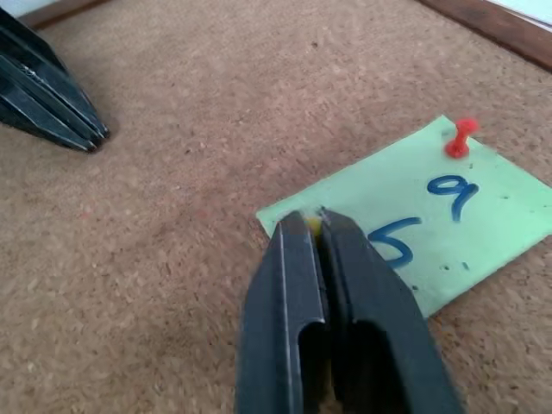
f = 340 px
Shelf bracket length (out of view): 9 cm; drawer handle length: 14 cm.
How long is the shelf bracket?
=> The shelf bracket is 9 cm long.
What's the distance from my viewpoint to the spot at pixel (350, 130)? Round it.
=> 13 cm
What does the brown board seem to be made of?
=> Cork
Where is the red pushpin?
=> The red pushpin is stuck in the green paper note on the board.
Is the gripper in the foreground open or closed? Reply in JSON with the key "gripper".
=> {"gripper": "closed"}
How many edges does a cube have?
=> 12 edges
